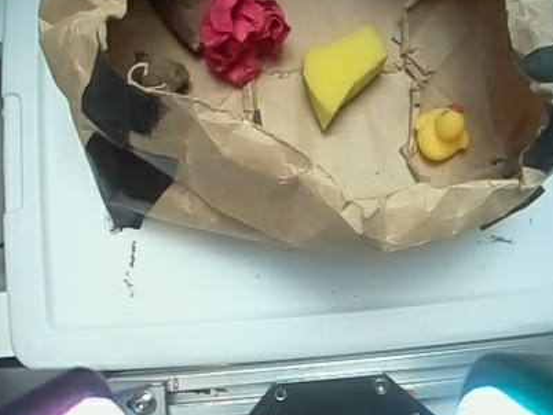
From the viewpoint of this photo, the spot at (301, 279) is 28 cm away.
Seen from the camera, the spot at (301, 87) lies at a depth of 31 cm.
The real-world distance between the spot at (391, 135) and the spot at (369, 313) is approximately 12 cm.
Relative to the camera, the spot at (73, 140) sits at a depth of 30 cm.
